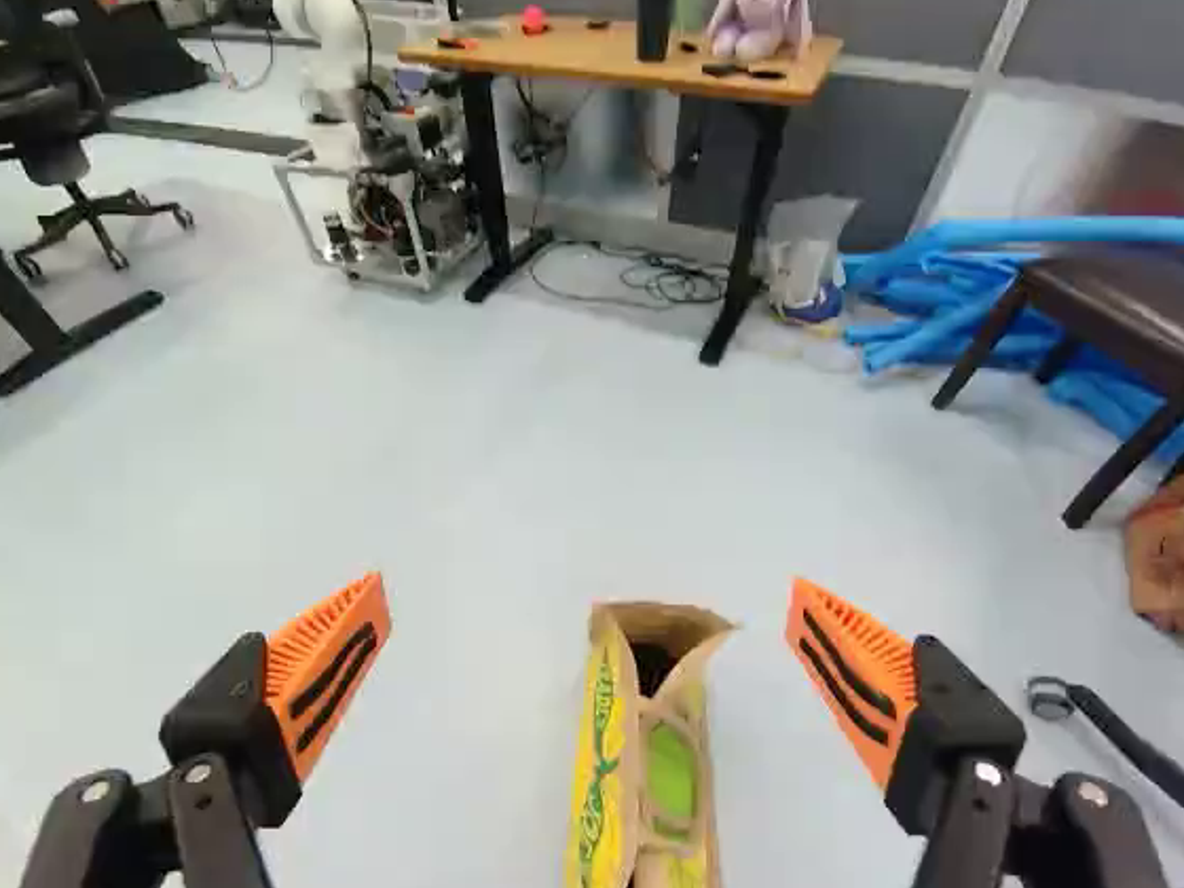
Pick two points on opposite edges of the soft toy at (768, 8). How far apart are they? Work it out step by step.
Actual size ≈ 20.4 cm
Endpoints: (717, 8), (808, 8)
Apparent size = 808 - 717 = 91 px
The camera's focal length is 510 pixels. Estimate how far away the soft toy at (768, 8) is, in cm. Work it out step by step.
Depth = focal length * actual size / apparent size = 510 * 20.4 / 91 = 114.3 cm
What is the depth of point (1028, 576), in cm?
105.4
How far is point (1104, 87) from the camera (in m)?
1.209
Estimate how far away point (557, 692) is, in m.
0.929
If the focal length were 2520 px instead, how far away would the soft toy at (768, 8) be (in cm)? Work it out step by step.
Depth = focal length * actual size / apparent size = 2520 * 20.4 / 91 = 564.9 cm
